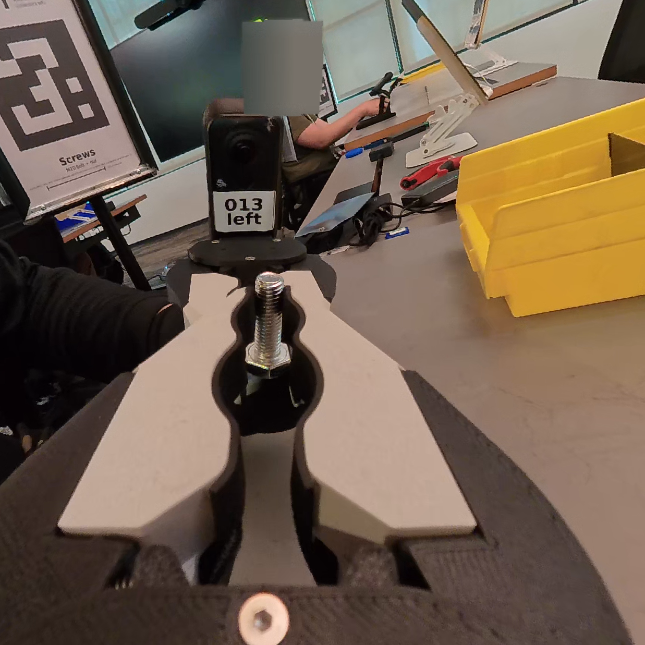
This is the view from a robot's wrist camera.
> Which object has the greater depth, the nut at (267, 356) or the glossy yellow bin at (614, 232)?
The glossy yellow bin.
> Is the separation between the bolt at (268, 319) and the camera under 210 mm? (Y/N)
Y.
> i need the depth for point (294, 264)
Approx. 24.5 cm.
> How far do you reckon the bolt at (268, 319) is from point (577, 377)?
Approx. 24.7 cm.
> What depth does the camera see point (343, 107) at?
Approx. 467.8 cm.
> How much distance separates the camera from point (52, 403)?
Approx. 131.5 cm.
